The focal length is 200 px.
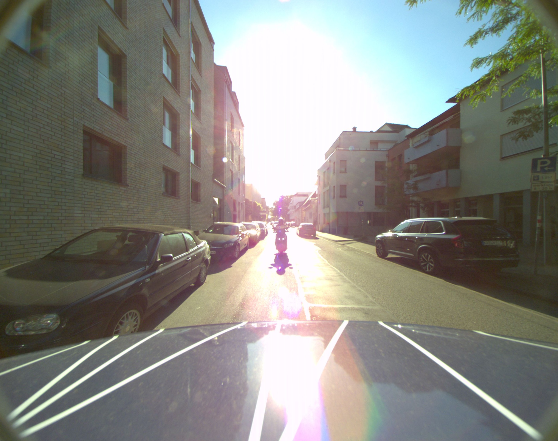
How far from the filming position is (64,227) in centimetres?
453

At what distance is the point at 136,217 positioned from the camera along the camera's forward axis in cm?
680

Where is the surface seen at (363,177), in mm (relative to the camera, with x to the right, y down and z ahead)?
(9882, -5272, 23183)

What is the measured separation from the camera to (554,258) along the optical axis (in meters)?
7.60

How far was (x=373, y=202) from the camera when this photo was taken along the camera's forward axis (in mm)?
23258

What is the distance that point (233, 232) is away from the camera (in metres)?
9.61

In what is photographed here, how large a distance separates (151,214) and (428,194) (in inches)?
757

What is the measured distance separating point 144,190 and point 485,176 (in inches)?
710

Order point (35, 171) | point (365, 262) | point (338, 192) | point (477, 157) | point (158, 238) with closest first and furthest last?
point (158, 238), point (35, 171), point (365, 262), point (477, 157), point (338, 192)

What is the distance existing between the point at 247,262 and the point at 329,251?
5.33 meters

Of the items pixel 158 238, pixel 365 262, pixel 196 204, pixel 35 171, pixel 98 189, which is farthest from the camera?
pixel 196 204

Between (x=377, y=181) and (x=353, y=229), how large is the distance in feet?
20.8

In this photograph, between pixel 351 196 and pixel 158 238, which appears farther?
pixel 351 196

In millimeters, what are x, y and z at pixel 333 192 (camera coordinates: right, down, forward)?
(6668, -3724, 24306)

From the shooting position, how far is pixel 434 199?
50.5 ft

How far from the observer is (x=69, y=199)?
463cm

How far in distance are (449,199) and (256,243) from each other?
1446 centimetres

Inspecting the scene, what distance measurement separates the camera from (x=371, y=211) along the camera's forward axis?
23243 mm

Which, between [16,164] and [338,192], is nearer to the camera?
[16,164]

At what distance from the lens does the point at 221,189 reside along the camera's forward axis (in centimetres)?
1682

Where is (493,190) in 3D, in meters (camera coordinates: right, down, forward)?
(12.40, -1.90, 11.39)

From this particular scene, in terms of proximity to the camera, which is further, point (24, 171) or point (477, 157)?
point (477, 157)

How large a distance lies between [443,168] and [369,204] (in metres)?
8.04
